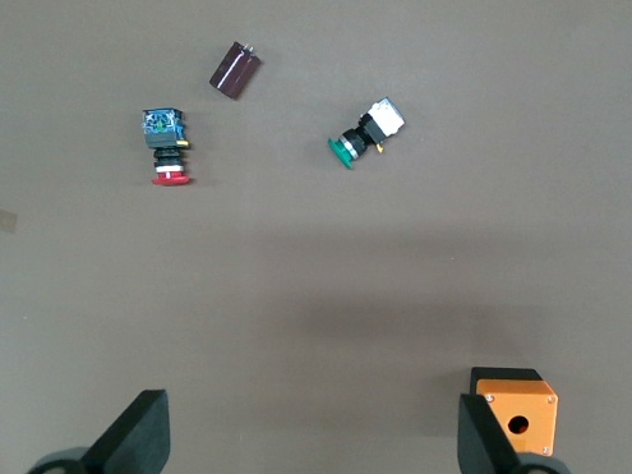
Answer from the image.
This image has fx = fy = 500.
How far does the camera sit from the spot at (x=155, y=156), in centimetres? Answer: 52.9
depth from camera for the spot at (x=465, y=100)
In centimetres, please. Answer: 51.2
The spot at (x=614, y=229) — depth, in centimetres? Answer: 52.2
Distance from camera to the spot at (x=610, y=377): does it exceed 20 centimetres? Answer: yes
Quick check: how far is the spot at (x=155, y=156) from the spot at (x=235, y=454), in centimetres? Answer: 36.4
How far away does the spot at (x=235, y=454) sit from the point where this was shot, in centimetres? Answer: 61.1
